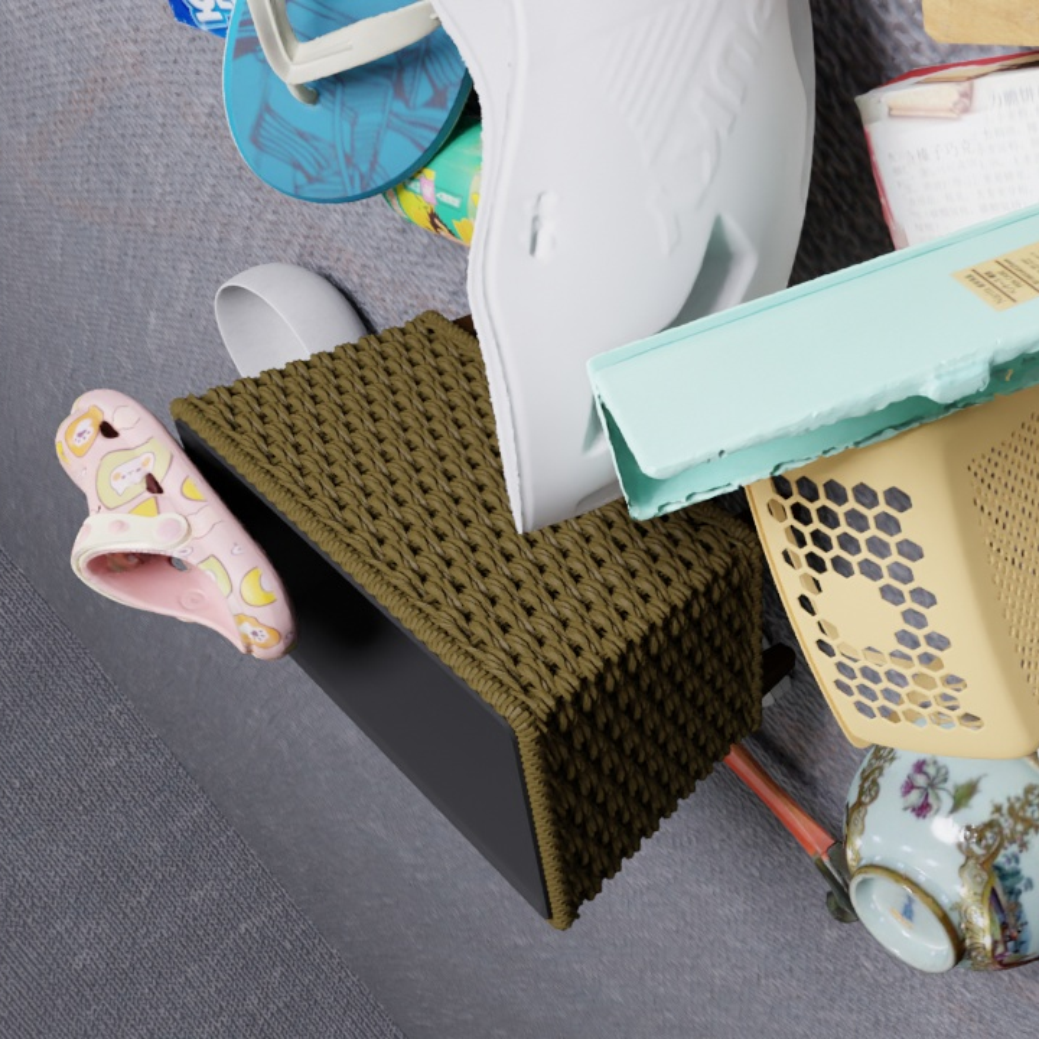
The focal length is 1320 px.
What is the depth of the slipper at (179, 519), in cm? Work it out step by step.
Opposite edges: (76, 398), (281, 657)
Actual size across the line of sight ≈ 18.2 cm
Size in pixels = sqrt((281 - 76)^2 + (657 - 398)^2) = 330 px
Distance = focal length * actual size / size in pixels = 1320 * 18.2 / 330 = 72.8 cm
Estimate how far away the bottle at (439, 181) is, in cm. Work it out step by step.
Opposite edges: (467, 122), (467, 246)
Actual size across the line of sight ≈ 6.8 cm
Size in pixels = 246 - 122 = 124 px
Distance = focal length * actual size / size in pixels = 1320 * 6.8 / 124 = 72.4 cm
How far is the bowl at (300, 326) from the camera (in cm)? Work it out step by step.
Opposite edges: (222, 340), (346, 296)
Actual size across the line of sight ≈ 9.6 cm
Size in pixels = sqrt((346 - 222)^2 + (340 - 296)^2) = 132 px
Distance = focal length * actual size / size in pixels = 1320 * 9.6 / 132 = 96.0 cm
